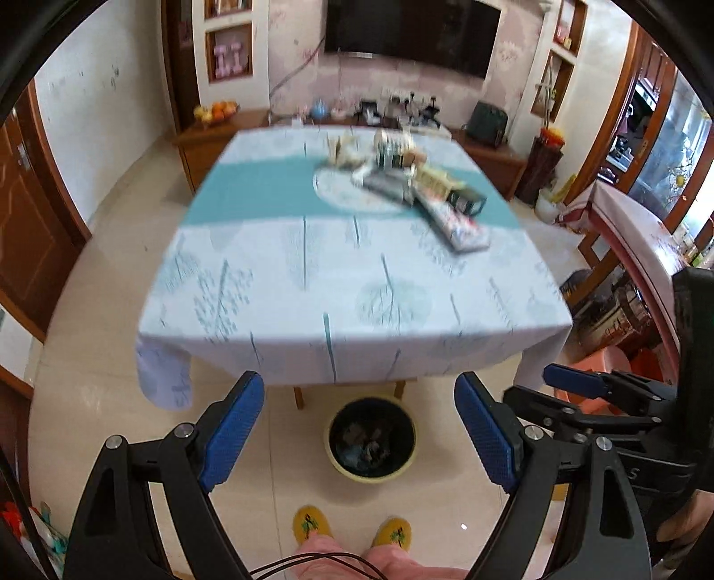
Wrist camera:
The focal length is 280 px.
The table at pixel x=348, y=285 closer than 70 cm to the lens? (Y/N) Y
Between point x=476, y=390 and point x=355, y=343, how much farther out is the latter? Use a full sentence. The offset in depth of point x=355, y=343 relative to point x=476, y=390 is 22.3 cm.
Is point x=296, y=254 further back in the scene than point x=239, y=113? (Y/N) N
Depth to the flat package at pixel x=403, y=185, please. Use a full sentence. Relative to the camera, the flat package at pixel x=403, y=185 sits at a depth of 47.1 cm.
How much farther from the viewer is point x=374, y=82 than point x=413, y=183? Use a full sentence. The range offset of point x=374, y=82 beyond point x=413, y=183 is 89.7 cm.
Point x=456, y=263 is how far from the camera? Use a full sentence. The distance between the lens and point x=456, y=263 is 39.6 cm.
